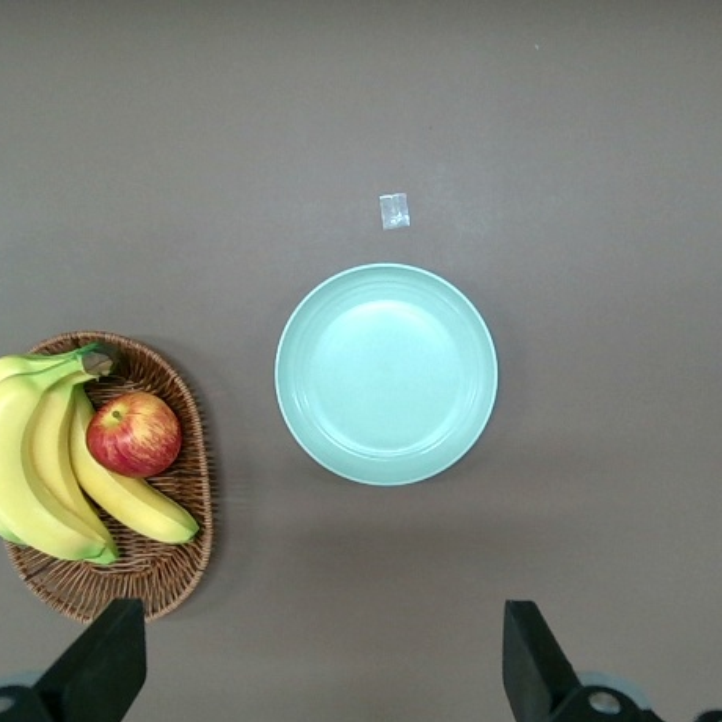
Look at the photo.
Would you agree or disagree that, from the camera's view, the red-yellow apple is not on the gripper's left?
Disagree.
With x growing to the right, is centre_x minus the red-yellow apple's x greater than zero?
Yes.
